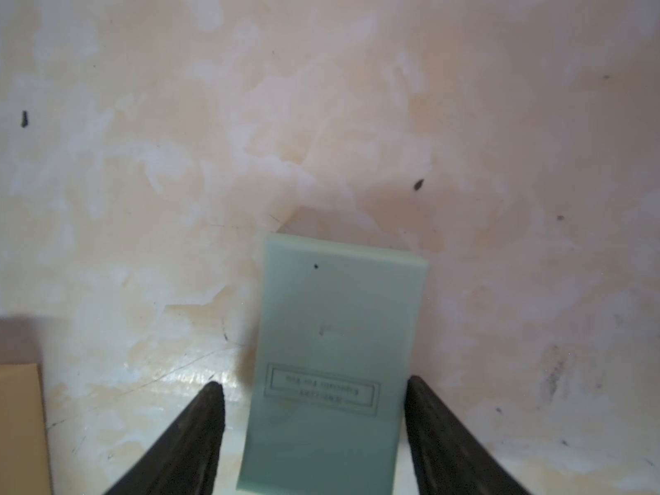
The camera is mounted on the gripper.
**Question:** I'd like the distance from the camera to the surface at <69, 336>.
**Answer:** ~108 millimeters

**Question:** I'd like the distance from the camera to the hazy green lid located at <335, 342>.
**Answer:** ~88 millimeters

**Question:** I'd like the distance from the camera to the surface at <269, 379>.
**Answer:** ~89 millimeters

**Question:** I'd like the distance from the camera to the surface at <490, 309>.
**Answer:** ~105 millimeters

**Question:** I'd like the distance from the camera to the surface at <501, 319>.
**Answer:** ~105 millimeters

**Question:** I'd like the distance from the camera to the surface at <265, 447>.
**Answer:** ~91 millimeters

